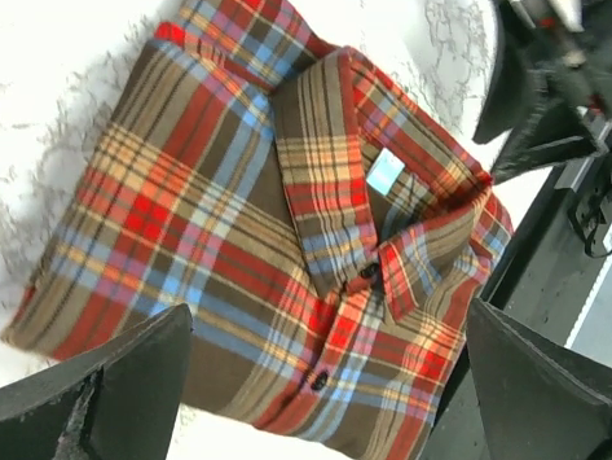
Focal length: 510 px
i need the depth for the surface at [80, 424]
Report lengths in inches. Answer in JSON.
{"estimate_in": 3.3}

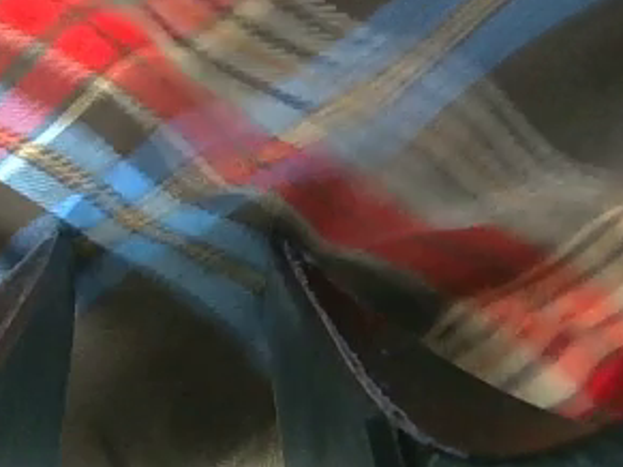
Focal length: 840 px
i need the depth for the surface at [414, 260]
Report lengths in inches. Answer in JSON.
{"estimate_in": 5.4}

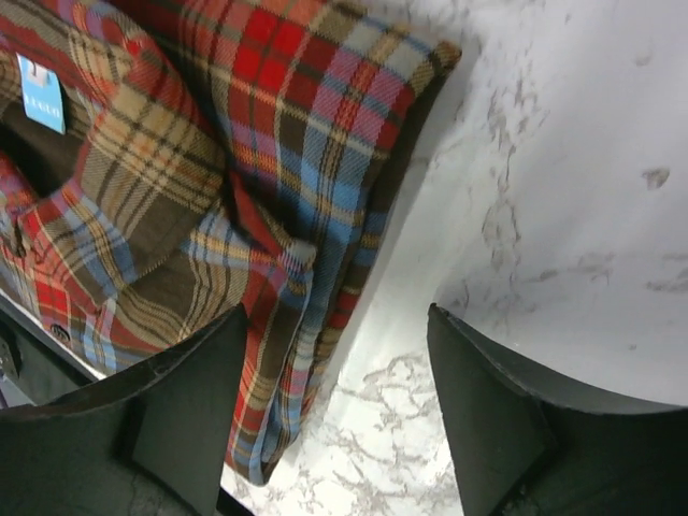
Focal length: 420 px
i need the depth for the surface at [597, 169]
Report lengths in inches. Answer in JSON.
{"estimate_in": 4.3}

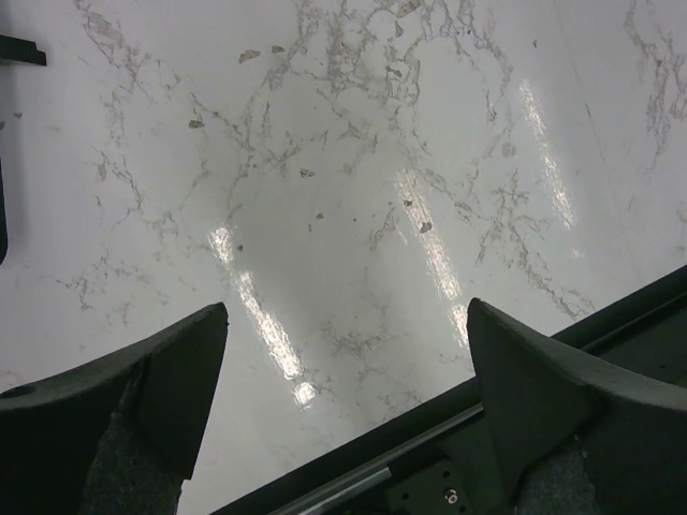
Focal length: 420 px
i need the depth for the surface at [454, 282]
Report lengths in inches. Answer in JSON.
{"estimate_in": 13.8}

